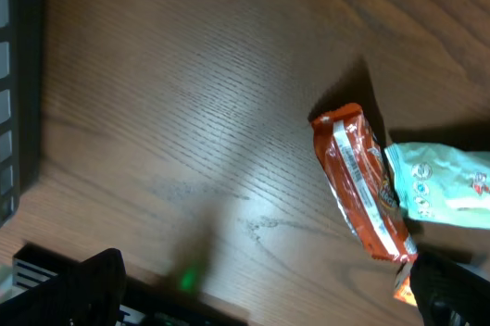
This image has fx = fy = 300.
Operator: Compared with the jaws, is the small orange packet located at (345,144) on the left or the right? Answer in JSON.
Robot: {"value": "right"}
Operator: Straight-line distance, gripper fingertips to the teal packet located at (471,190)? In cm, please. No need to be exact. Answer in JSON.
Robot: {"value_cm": 20}
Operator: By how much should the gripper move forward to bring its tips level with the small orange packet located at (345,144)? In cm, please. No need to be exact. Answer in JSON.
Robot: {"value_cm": 14}
